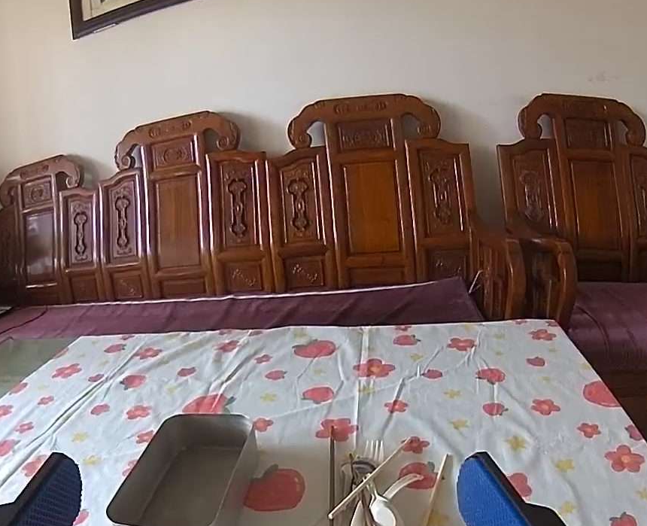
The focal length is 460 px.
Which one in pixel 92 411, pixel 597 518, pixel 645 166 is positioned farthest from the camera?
pixel 645 166

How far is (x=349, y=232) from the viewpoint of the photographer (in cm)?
156.6

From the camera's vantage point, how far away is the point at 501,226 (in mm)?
1491

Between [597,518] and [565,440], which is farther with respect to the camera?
[565,440]

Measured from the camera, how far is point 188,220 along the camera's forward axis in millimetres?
1657

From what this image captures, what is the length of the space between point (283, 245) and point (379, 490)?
1.191 meters

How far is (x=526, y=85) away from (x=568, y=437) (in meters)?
1.344

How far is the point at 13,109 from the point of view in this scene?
1736mm

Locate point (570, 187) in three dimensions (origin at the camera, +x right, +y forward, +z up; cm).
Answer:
(85.8, 143.7, 28.4)

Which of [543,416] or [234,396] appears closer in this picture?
[543,416]

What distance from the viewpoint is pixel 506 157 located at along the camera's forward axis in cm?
148.3

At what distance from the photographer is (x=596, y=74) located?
4.604 feet

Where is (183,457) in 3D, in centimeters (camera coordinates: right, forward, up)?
(-18.1, 54.6, -25.1)

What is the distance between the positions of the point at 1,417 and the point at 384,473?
0.676 meters

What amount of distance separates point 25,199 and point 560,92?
2240 mm

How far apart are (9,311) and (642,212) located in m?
2.585

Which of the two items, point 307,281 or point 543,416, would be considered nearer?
point 543,416

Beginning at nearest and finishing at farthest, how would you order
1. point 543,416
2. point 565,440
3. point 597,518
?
point 597,518 < point 565,440 < point 543,416

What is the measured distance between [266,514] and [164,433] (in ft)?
0.578

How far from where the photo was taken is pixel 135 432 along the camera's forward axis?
0.608 m

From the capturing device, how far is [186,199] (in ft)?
5.434

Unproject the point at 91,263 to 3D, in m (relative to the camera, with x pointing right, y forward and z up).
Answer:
(-0.938, 1.724, 0.021)

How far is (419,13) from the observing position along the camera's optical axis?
1.466 m
